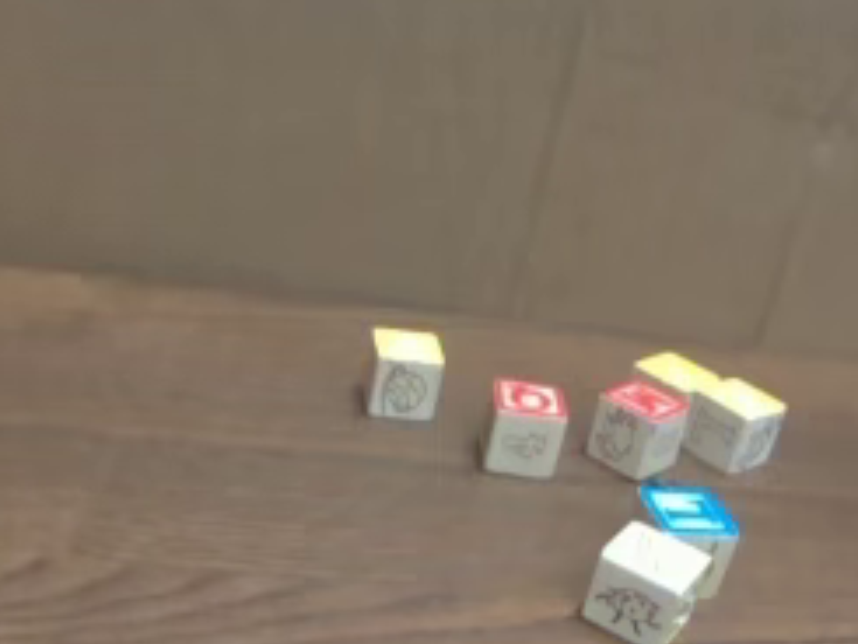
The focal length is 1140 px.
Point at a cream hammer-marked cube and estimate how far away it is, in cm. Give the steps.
Location: (649, 568)
Endpoints: (622, 636), (667, 537)
Apparent span = √((667 − 622)² + (636 − 537)²) = 109 px
Physical span ≈ 3.8 cm
Distance = focal length × physical span ÷ apparent span = 1140 × 3.8 ÷ 109 = 39.7 cm
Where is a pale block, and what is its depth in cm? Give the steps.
Location: (635, 442)
Endpoints: (627, 473), (651, 385)
Apparent span = √((651 − 627)² + (473 − 385)²) = 91 px
Physical span ≈ 4.0 cm
Distance = focal length × physical span ÷ apparent span = 1140 × 4.0 ÷ 91 = 50.1 cm
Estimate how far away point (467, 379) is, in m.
0.560
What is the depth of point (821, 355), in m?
0.650
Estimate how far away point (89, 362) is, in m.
0.522
